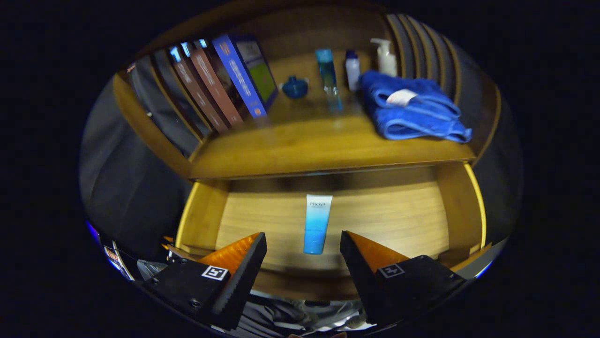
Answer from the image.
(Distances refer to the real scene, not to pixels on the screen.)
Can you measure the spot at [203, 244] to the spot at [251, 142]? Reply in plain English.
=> The real-world distance between the spot at [203, 244] and the spot at [251, 142] is approximately 26.2 centimeters.
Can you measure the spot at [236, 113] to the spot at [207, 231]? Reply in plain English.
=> The real-world distance between the spot at [236, 113] and the spot at [207, 231] is approximately 30.9 centimeters.
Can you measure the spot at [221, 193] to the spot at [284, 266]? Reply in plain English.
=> The real-world distance between the spot at [221, 193] and the spot at [284, 266] is approximately 22.7 centimeters.
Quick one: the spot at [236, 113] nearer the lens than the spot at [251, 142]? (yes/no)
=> No
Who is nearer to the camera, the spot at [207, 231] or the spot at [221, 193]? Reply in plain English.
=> Of the spot at [207, 231] and the spot at [221, 193], the shallower in depth is the spot at [207, 231].
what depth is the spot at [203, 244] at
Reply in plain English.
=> Looking through the camera, the spot at [203, 244] is about 23.8 centimeters away.
